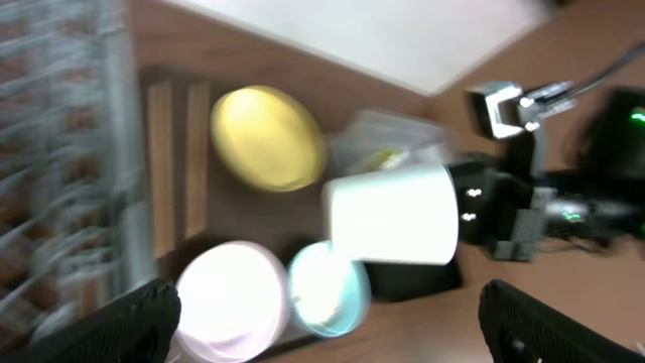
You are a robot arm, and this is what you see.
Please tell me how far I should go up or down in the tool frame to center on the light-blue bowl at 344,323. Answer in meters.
down 0.301m
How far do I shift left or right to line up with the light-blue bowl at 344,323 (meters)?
right 0.027m
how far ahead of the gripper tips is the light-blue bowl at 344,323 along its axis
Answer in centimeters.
24.8cm
